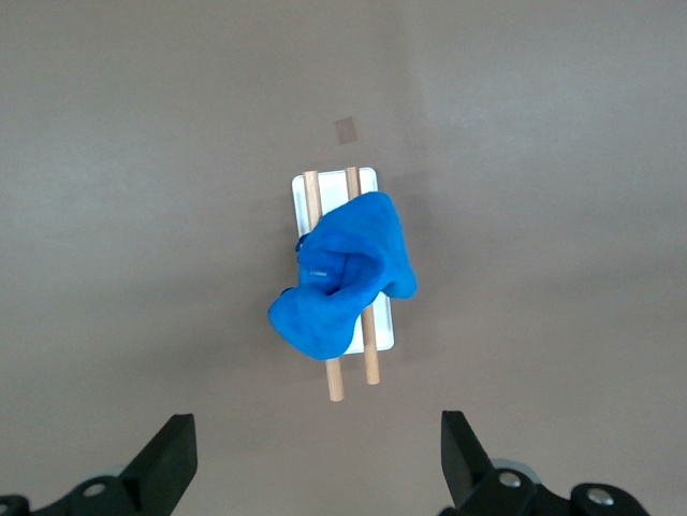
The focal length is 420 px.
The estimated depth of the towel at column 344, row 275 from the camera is 38.6 cm.
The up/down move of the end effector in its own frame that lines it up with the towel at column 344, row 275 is 3.1 cm up.
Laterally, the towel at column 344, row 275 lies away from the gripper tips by 0.7 cm right.
